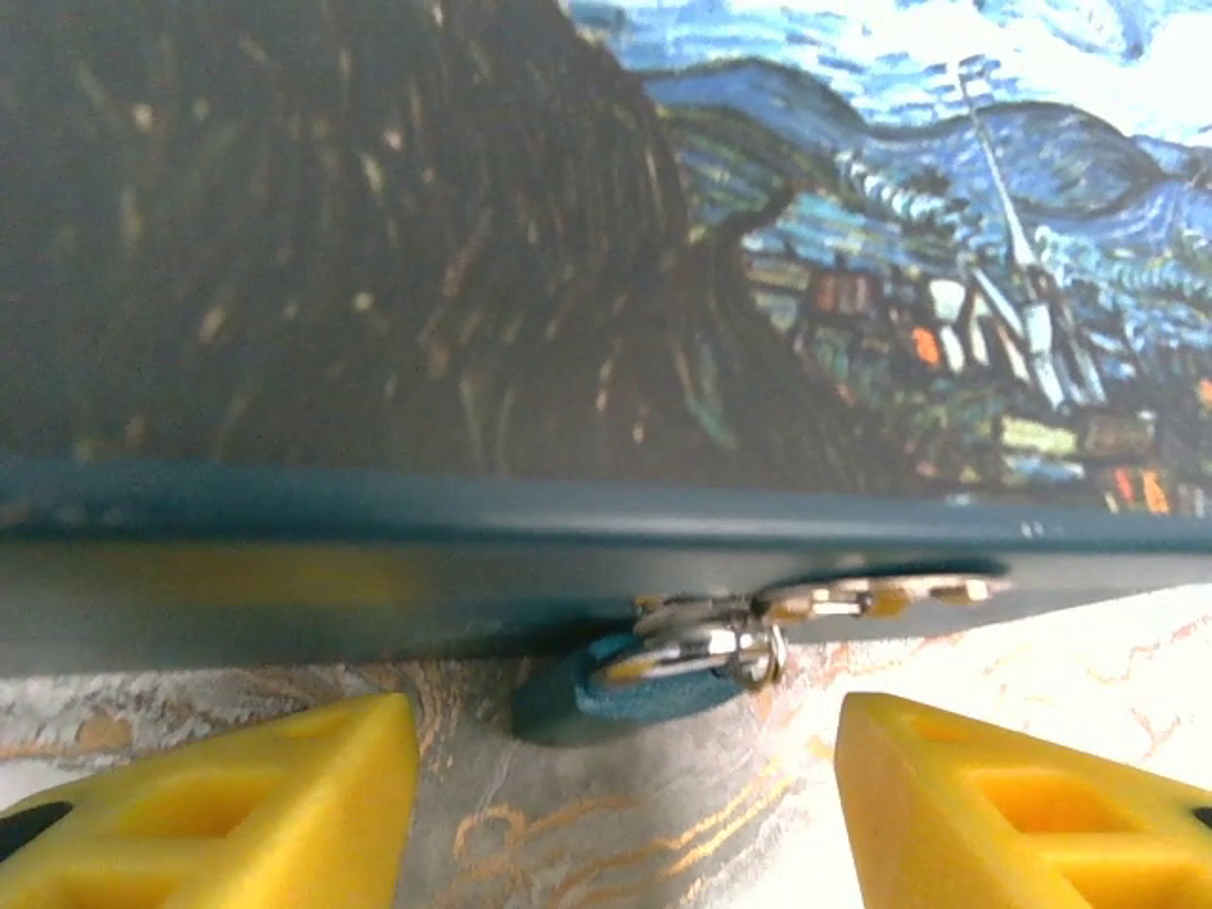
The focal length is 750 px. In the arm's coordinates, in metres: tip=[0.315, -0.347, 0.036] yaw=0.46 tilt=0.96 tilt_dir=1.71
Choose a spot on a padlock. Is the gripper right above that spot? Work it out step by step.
Padlock: at (603, 694)
Spot straight below the gripper: (625, 735)
Gap right in the image ~ -0.009 m
Gap up in the image ~ 0.003 m
Image right, in the arm's axes = (cos(yaw), sin(yaw)) = (cos(0.46), sin(0.46)) = (0.896, 0.444)
Image up, in the arm's axes = (-sin(yaw), cos(yaw)) = (-0.444, 0.896)
Move = gap right * image right + gap up * image up = -0.009 * (0.896, 0.444) + 0.003 * (-0.444, 0.896) = (-0.009, -0.001) m
Goal = tip + move = (0.315, -0.347) + (-0.009, -0.001) = (0.306, -0.348) m
Distance to move = sqrt((-0.009)**2 + (-0.001)**2) = 0.009 m
Lined up (within 0.02 m)? 0.009 < 0.02, so yes
